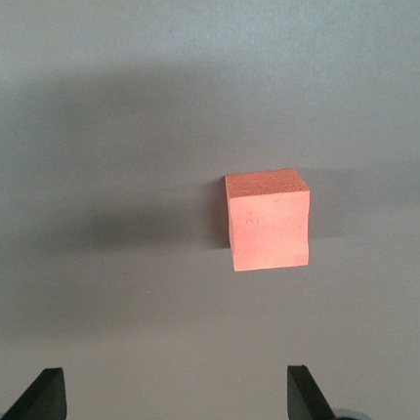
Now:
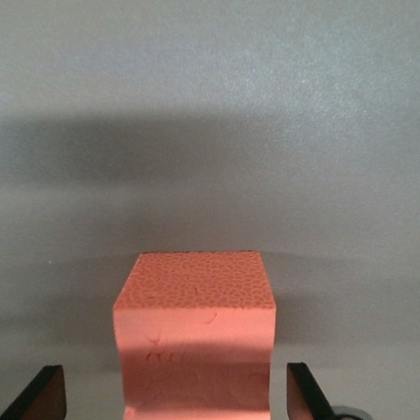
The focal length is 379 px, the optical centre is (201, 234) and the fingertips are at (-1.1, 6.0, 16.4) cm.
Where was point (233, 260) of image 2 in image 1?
[281, 173]
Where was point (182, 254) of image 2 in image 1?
[250, 173]
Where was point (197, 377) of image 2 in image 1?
[271, 231]
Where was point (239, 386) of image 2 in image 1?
[293, 234]
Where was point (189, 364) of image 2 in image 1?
[267, 225]
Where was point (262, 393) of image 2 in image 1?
[304, 236]
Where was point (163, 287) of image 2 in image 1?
[249, 188]
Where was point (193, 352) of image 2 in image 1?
[269, 218]
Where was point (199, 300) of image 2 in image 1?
[270, 191]
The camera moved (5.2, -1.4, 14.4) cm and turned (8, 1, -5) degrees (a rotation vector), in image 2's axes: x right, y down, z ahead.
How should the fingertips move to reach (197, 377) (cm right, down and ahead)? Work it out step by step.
Same point in image 1: (271, 231)
Lens distortion: small
Corrected for the turn = (271, 231) rotated by (-8, -1, 5) degrees = (263, 290)
Disparity in y = 290 - 377 = -87 px
Pixels from centre = 290 - 234 = 56 px
Depth = (focal length * move down - pixels from centre * move ahead) / disparity = (379 * (-1.4) - 56 * 14.4) / (-87) = (-530.6 - 806.4) / (-87) = -1337 / (-87) = 15.4 cm
Right of the camera = (x - centre x) * depth / focal length = (197 - 201) * 15.4 / 379 = -0.2 cm
Down from the camera = (y - centre y) * depth / focal length = (377 - 234) * 15.4 / 379 = 5.8 cm
From the fingertips = (right, down, depth) - fingertips = (-0.2, 5.8, 15.4) - (-1.1, 6.0, 16.4) = (0.9, -0.2, -1.0) cm
Between the fingers? yes
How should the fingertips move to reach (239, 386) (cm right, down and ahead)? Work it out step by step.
Same point in image 1: (293, 234)
Lens distortion: small
Corrected for the turn = (293, 234) rotated by (-8, -1, 5) degrees = (284, 295)
Disparity in y = 295 - 386 = -91 px
Pixels from centre = 295 - 234 = 61 px
Depth = (focal length * move down - pixels from centre * move ahead) / disparity = (379 * (-1.4) - 61 * 14.4) / (-91) = (-530.6 - 878.4) / (-91) = -1409 / (-91) = 15.5 cm
Right of the camera = (x - centre x) * depth / focal length = (239 - 201) * 15.5 / 379 = 1.6 cm
Down from the camera = (y - centre y) * depth / focal length = (386 - 234) * 15.5 / 379 = 6.2 cm
From the fingertips = (right, down, depth) - fingertips = (1.6, 6.2, 15.5) - (-1.1, 6.0, 16.4) = (2.7, 0.2, -0.9) cm
Between the fingers? maybe
